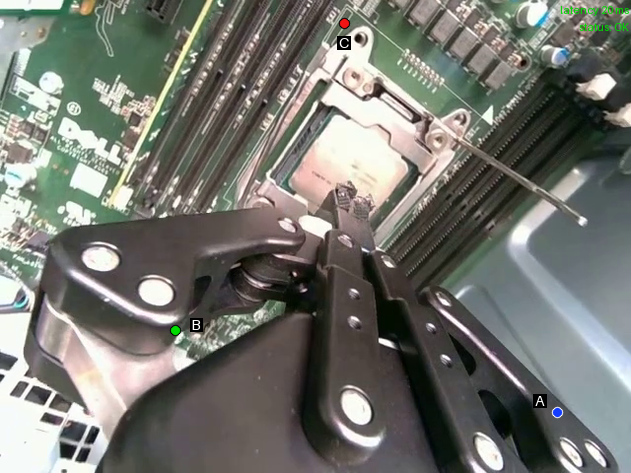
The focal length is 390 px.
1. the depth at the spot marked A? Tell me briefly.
The depth is 9.4 cm.
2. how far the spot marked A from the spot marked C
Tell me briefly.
Roughly 14.5 cm in a straight line.
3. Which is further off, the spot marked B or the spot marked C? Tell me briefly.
The spot marked C, it's more distant.
